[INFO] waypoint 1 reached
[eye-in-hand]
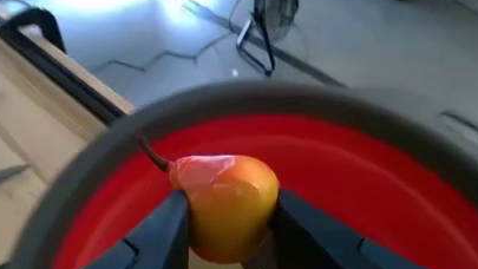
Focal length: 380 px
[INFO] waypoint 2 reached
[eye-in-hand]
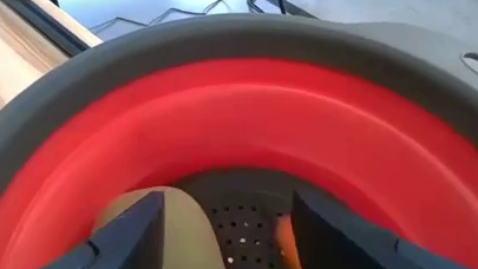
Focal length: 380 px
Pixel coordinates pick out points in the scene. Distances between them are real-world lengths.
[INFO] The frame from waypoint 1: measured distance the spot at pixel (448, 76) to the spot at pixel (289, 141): 2.1m
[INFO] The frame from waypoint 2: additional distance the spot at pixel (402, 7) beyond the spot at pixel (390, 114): 1.8m
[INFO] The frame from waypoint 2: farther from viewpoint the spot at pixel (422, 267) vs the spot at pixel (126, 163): The spot at pixel (126, 163)
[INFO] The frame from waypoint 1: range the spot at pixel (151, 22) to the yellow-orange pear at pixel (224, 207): 2.1m
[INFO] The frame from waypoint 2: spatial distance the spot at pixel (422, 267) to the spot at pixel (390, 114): 0.1m
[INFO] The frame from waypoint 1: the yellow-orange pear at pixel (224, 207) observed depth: 0.1m
